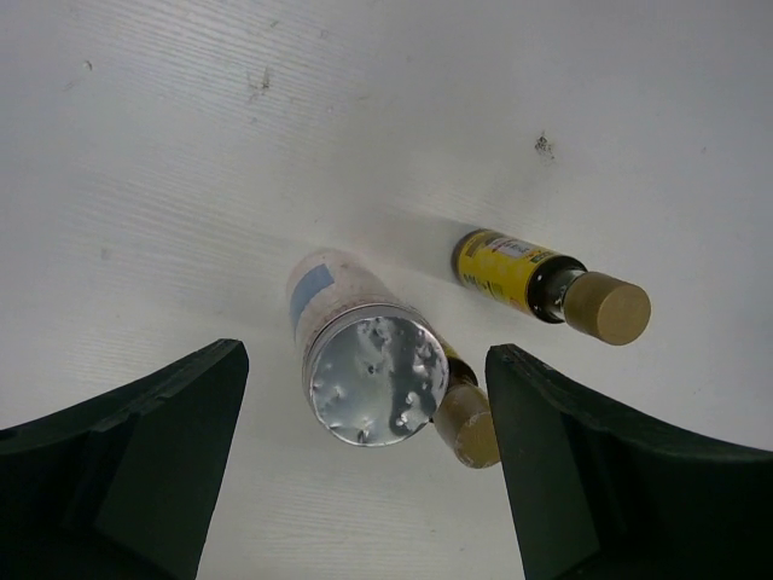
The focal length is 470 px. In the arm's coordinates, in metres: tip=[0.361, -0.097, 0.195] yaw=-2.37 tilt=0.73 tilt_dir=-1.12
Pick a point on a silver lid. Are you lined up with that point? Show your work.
Silver lid: pixel (375, 381)
Spot straight below the gripper: (346, 328)
Error right in the picture ≈ 0.010 m
Error up in the picture ≈ -0.021 m
Picture right, in the arm's axes = (cos(yaw), sin(yaw)) = (cos(-2.37), sin(-2.37)) = (-0.717, -0.697)
Picture up, in the arm's axes = (-sin(yaw), cos(yaw)) = (0.697, -0.717)
Move = error right · picture right + error up · picture up = 0.010 · (-0.717, -0.697) + (-0.021) · (0.697, -0.717) = (-0.022, 0.008) m
New position = tip + move = (0.361, -0.097) + (-0.022, 0.008) = (0.339, -0.089) m
Length of the move = √((-0.022)² + 0.008²) = 0.023 m
Lined up (within 0.02 m)? 0.023 ≥ 0.02, so no
